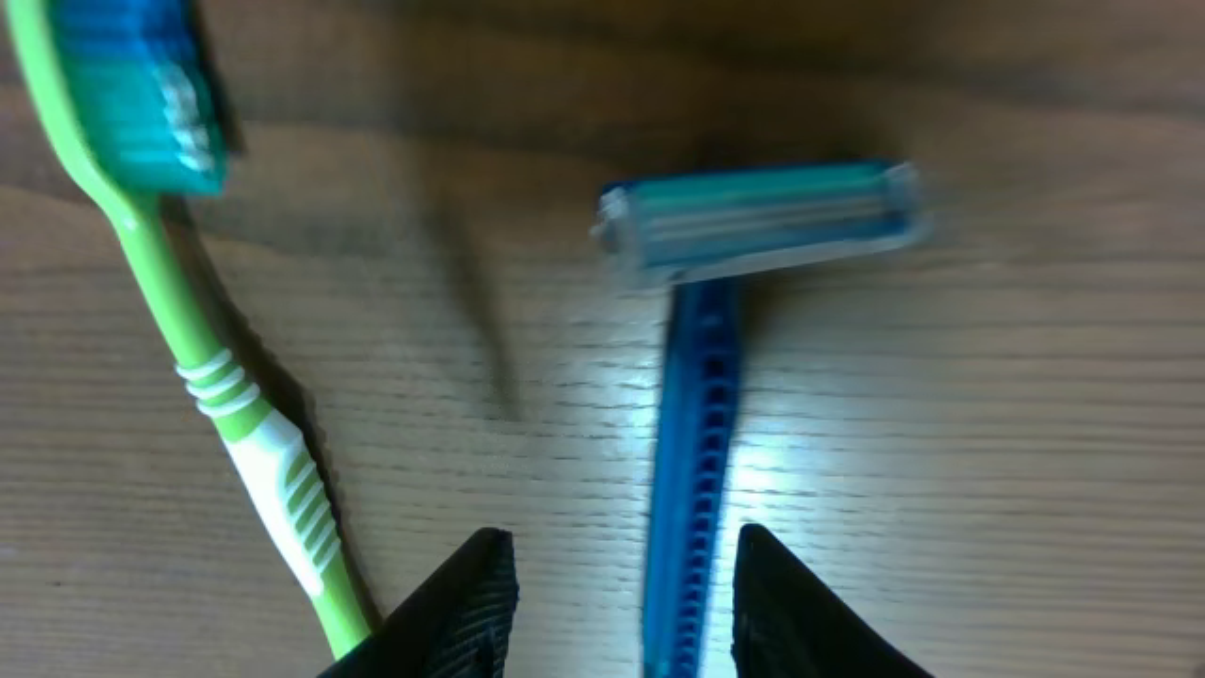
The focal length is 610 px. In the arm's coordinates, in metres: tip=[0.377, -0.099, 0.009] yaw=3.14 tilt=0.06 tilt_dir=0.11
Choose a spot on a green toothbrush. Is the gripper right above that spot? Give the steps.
Green toothbrush: at (106, 49)
Going straight down, the gripper lands at: (607, 480)
Gap right in the picture ≈ -0.060 m
Gap up in the picture ≈ 0.071 m
Picture right, in the arm's axes = (cos(yaw), sin(yaw)) = (cos(3.14), sin(3.14)) = (-1.000, 0.002)
Picture up, in the arm's axes = (-sin(yaw), cos(yaw)) = (-0.002, -1.000)
Move = gap right × picture right + gap up × picture up = -0.060 × (-1.000, 0.002) + 0.071 × (-0.002, -1.000) = (0.060, -0.071) m
New position = tip + move = (0.377, -0.099) + (0.060, -0.071) = (0.437, -0.170) m
Distance to move = √(0.060² + (-0.071)²) = 0.093 m
Lined up (within 0.02 m)? 0.093 ≥ 0.02, so no
